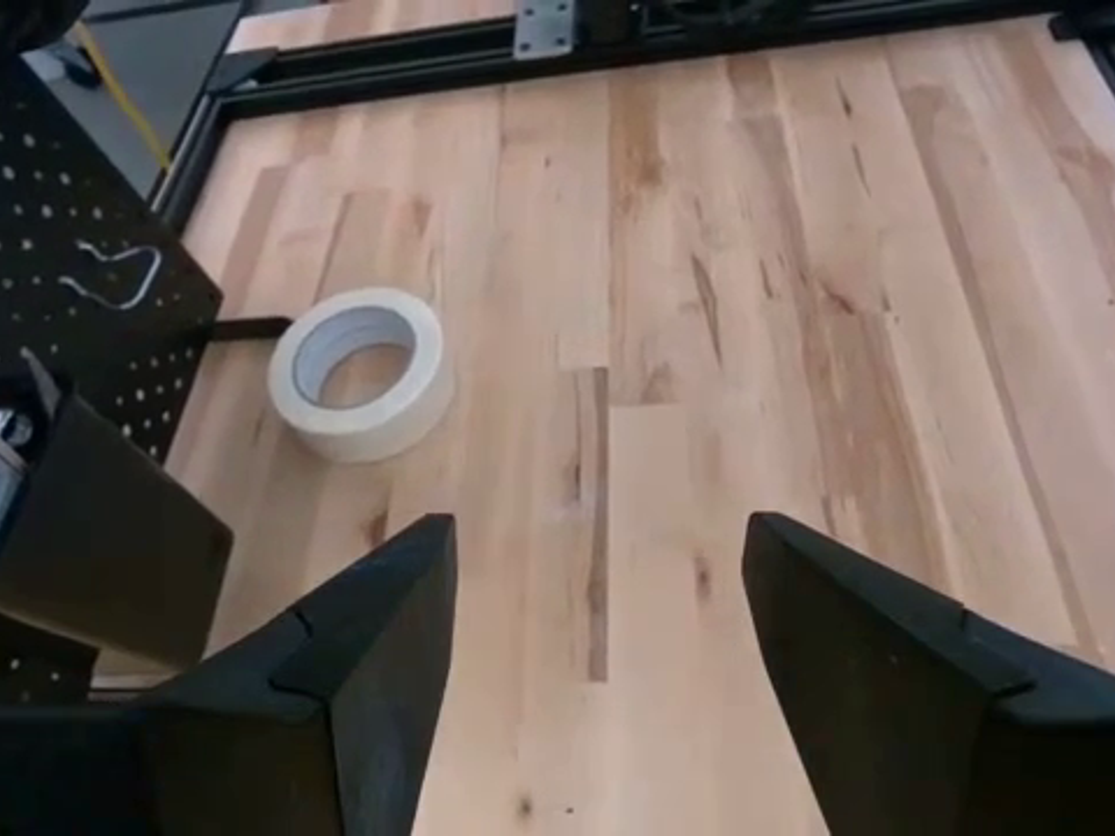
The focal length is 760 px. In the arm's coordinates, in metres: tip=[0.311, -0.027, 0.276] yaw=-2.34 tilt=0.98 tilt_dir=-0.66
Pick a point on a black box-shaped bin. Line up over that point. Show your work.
Black box-shaped bin: at (108, 546)
Where the gripper would land: (665, 830)
Gap right in the picture ≈ -0.215 m
Gap up in the picture ≈ 0.090 m
Picture right, in the arm's axes = (cos(yaw), sin(yaw)) = (cos(-2.34), sin(-2.34)) = (-0.696, -0.718)
Picture up, in the arm's axes = (-sin(yaw), cos(yaw)) = (0.718, -0.696)
Move = gap right × picture right + gap up × picture up = -0.215 × (-0.696, -0.718) + 0.090 × (0.718, -0.696) = (0.214, 0.092) m
New position = tip + move = (0.311, -0.027) + (0.214, 0.092) = (0.525, 0.065) m
Distance to move = √(0.214² + 0.092²) = 0.233 m
Lined up before moving (within 0.02 m)? 0.233 ≥ 0.02, so no
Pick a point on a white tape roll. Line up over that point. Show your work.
White tape roll: at (358, 372)
Where the gripper would land: (665, 830)
Gap right in the picture ≈ -0.182 m
Gap up in the picture ≈ 0.280 m
Picture right, in the arm's axes = (cos(yaw), sin(yaw)) = (cos(-2.34), sin(-2.34)) = (-0.696, -0.718)
Picture up, in the arm's axes = (-sin(yaw), cos(yaw)) = (0.718, -0.696)
Move = gap right × picture right + gap up × picture up = -0.182 × (-0.696, -0.718) + 0.280 × (0.718, -0.696) = (0.328, -0.064) m
New position = tip + move = (0.311, -0.027) + (0.328, -0.064) = (0.639, -0.091) m
Distance to move = √(0.328² + (-0.064)²) = 0.334 m
Lined up before moving (within 0.02 m)? 0.334 ≥ 0.02, so no
